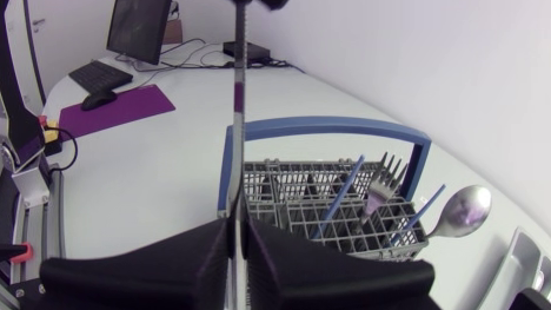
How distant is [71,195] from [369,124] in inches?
19.86

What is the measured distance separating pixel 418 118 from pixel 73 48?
285.2 cm

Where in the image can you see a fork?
(384, 169)

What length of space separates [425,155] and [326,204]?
12.1cm

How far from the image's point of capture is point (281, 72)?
1.05 metres

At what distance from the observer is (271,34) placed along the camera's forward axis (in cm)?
116.2

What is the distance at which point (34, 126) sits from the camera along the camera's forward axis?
287 mm

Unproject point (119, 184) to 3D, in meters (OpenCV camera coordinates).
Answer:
(-0.290, 0.057, 0.438)

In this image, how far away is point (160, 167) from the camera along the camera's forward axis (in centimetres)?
49.2

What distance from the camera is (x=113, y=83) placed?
2.657ft

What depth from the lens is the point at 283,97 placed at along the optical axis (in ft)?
2.70

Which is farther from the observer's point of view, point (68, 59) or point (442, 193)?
point (68, 59)

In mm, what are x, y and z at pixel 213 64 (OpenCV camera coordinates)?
(-260, -393, 1088)

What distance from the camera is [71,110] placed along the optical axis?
66.9 centimetres

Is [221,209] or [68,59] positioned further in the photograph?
[68,59]

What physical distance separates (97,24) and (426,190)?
2.86 metres

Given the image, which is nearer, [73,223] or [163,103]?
[73,223]

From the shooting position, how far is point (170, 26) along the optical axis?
2.00 meters
